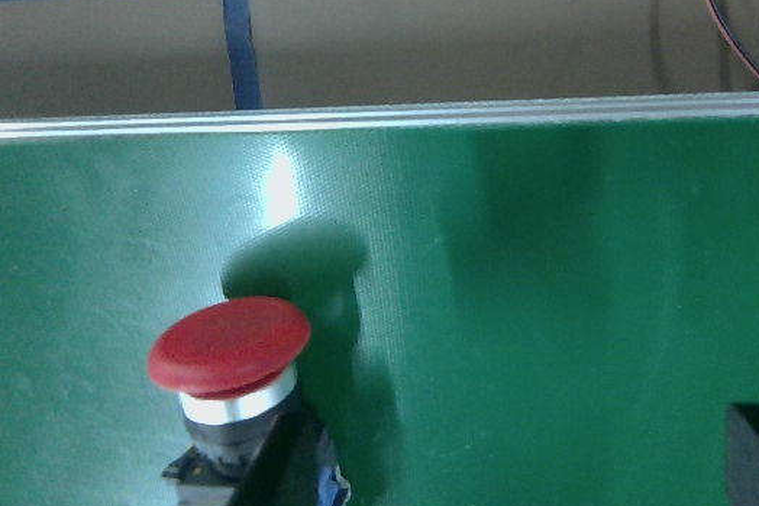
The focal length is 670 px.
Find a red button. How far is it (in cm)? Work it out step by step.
Pixel: (226, 351)
Edge pixels: (215, 305), (244, 393)
Apparent size = √((244 - 215)² + (393 - 305)²) = 93 px
Actual size ≈ 2.5 cm
Distance from the camera = focal length · actual size / apparent size = 670 · 2.5 / 93 = 18.0 cm
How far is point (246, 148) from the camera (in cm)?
17.3
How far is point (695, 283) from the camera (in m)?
0.166
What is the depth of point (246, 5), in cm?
23.2
